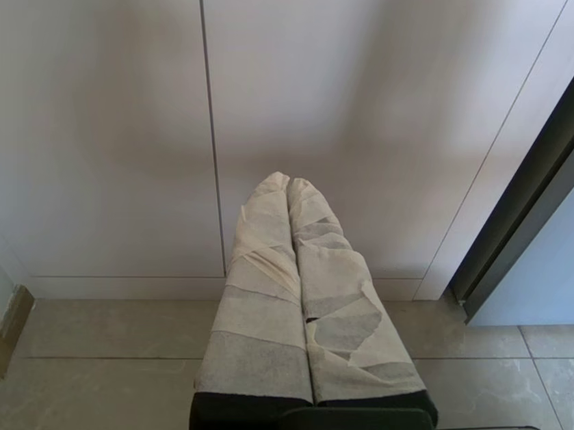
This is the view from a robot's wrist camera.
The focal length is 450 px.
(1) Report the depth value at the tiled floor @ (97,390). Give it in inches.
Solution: 37.6 in
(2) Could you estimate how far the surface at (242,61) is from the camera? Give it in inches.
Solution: 24.6 in
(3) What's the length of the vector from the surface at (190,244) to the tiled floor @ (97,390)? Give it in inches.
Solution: 15.2 in
